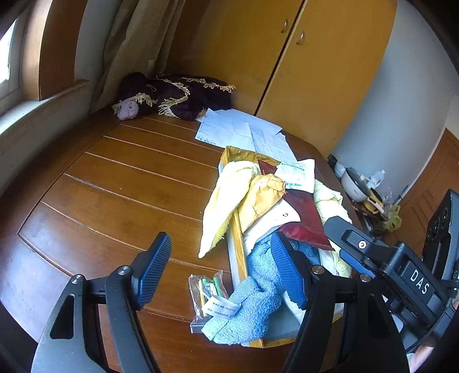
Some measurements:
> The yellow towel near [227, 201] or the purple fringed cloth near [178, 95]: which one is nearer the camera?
The yellow towel
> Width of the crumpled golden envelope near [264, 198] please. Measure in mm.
30mm
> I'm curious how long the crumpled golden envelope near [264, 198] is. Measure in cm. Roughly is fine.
6cm
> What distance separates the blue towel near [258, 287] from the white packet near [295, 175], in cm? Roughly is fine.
15cm
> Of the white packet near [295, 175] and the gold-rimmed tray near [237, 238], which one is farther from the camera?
The white packet
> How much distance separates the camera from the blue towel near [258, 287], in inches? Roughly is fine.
6in
